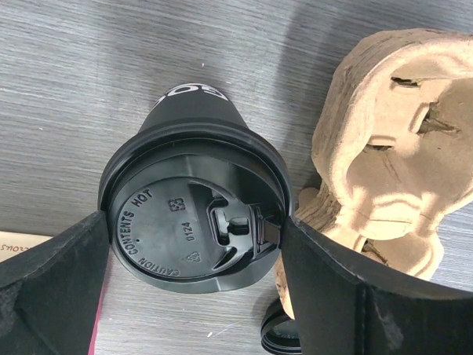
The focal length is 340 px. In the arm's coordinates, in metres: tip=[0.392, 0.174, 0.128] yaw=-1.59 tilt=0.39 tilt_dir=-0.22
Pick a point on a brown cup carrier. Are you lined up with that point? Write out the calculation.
Brown cup carrier: pixel (431, 109)
Where the gripper would land: (195, 221)
Error right in the image ≈ 0.160 m
Error up in the image ≈ 0.022 m
Image right, in the arm's axes = (cos(yaw), sin(yaw)) = (cos(-1.59), sin(-1.59)) = (-0.019, -1.000)
Image up, in the arm's axes = (-sin(yaw), cos(yaw)) = (1.000, -0.019)
Move = error right × image right + error up × image up = 0.160 × (-0.019, -1.000) + 0.022 × (1.000, -0.019) = (0.019, -0.160) m
Goal = tip + move = (0.392, 0.174) + (0.019, -0.160) = (0.411, 0.014) m
Length of the move = √(0.019² + (-0.160)²) = 0.161 m
Lined up (within 0.02 m)? 0.161 ≥ 0.02, so no
